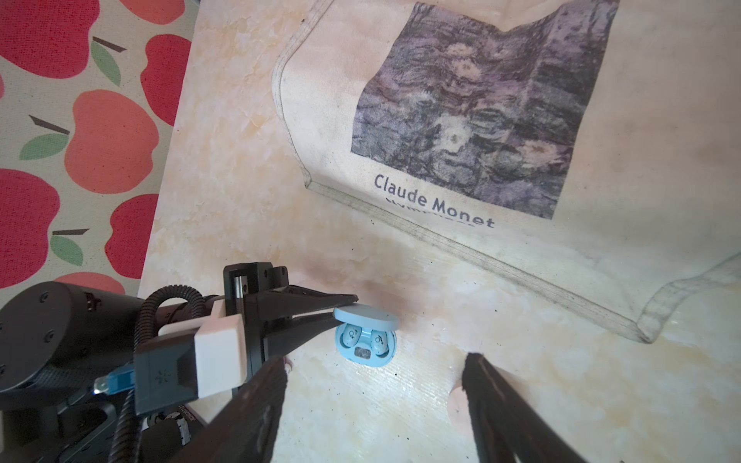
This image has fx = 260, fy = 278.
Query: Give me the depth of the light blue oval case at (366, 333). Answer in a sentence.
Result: The z-distance from the camera to the light blue oval case at (366, 333) is 0.222 meters.
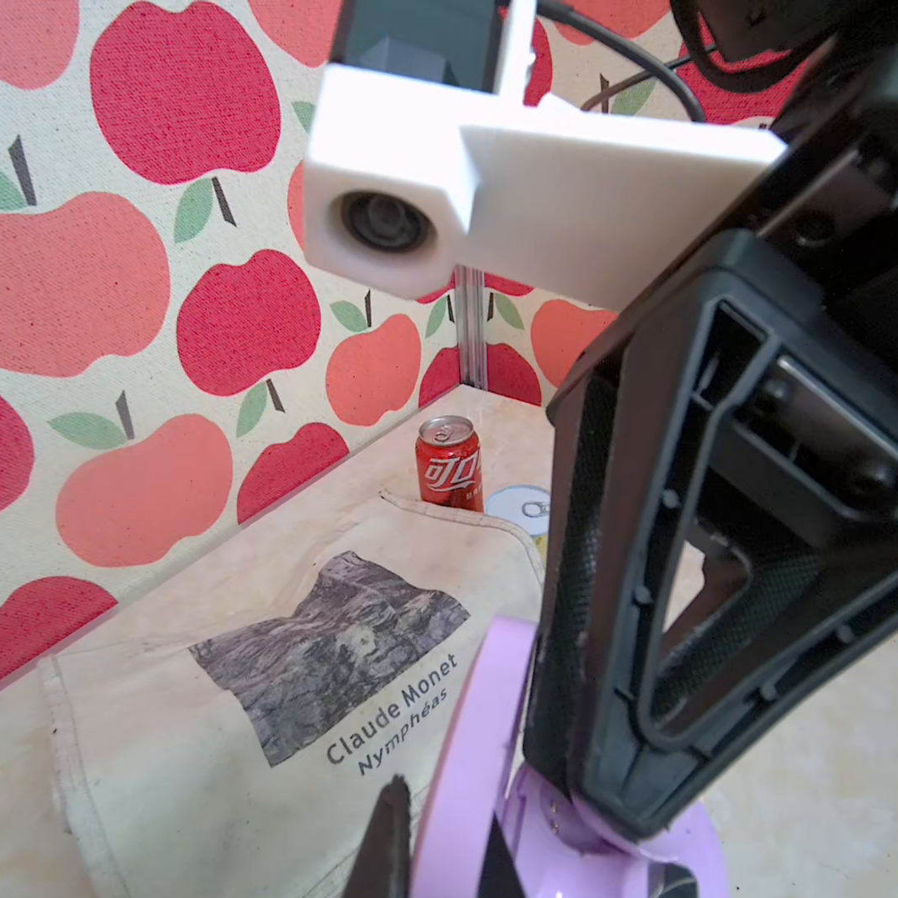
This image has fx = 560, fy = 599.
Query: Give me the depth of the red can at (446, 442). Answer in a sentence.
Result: The z-distance from the camera to the red can at (446, 442) is 0.532 meters.
